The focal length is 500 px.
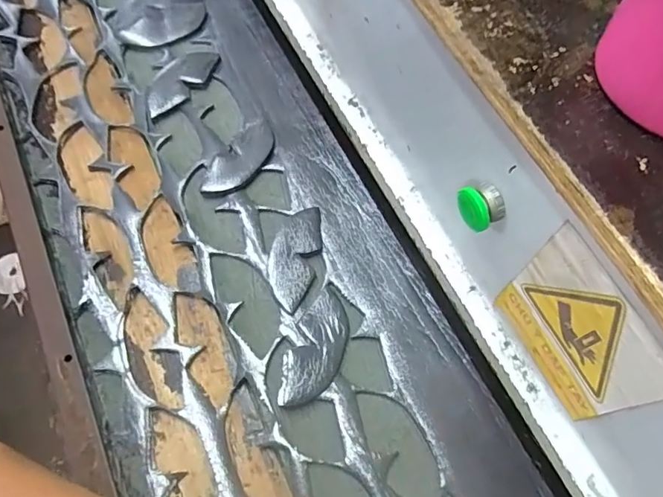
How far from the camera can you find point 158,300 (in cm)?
60.6

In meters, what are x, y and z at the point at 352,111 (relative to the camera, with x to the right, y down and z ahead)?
(0.026, -0.165, 0.603)

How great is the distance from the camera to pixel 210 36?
807mm

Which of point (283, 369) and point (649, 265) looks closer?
point (649, 265)

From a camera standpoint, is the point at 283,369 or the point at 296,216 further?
the point at 296,216

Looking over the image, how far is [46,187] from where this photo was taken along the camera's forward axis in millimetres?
682

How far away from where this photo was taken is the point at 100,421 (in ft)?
1.782

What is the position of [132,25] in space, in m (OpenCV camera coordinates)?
(-0.312, -0.351, 0.814)

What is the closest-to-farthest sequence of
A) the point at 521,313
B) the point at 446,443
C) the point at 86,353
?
the point at 521,313 → the point at 446,443 → the point at 86,353

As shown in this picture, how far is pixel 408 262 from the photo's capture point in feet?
2.042

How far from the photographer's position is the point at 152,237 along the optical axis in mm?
656

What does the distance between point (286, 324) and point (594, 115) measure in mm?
389

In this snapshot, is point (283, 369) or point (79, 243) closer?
point (283, 369)

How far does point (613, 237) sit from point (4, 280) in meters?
1.957

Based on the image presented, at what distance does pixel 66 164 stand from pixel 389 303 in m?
0.478

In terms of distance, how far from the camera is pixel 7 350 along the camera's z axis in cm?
169.3

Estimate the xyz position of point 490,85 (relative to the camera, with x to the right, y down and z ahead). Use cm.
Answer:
(11.1, -11.3, 33.9)

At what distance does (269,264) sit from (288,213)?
0.084 meters

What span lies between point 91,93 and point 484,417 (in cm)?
71.2

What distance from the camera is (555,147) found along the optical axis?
311mm

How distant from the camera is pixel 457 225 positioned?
513 mm

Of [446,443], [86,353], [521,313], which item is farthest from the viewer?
[86,353]

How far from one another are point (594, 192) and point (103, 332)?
533 millimetres
